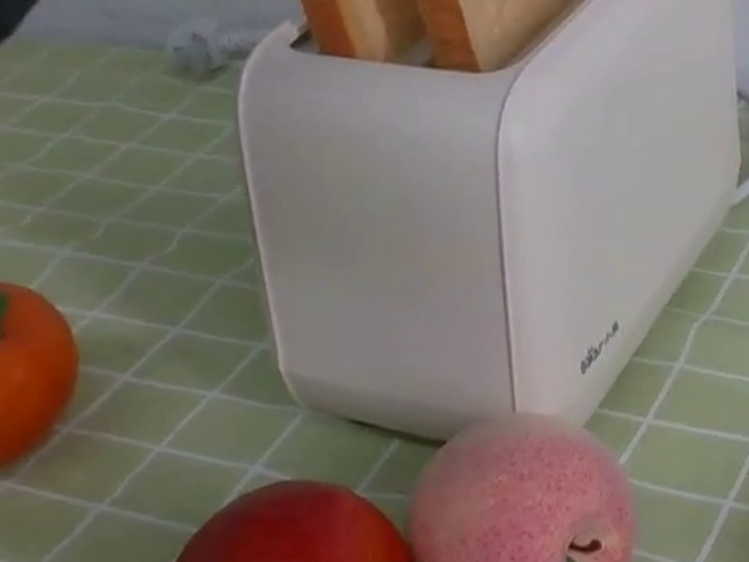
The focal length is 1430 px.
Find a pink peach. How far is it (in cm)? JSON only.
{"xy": [523, 491], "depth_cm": 46.6}
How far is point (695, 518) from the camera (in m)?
0.55
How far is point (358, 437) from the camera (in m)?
0.61
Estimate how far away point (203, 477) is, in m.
0.60
